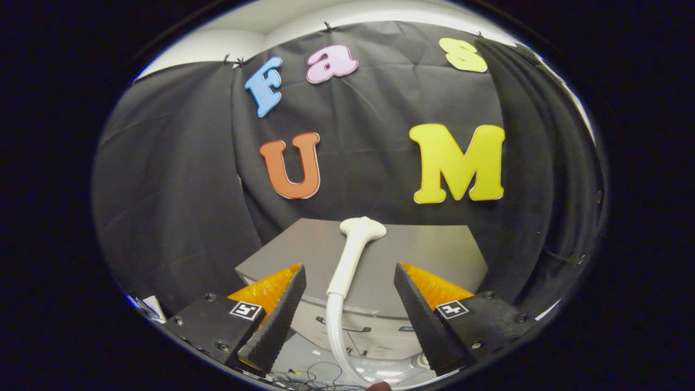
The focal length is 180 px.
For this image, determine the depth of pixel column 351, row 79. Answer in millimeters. approx. 506 millimeters
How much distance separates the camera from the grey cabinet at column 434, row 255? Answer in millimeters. approx. 304 millimeters
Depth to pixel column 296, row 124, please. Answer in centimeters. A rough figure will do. approx. 61 centimeters
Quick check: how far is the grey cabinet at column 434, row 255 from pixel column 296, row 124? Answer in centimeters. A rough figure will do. approx. 68 centimeters
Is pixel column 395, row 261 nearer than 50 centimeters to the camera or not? yes
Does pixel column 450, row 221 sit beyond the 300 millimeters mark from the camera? yes
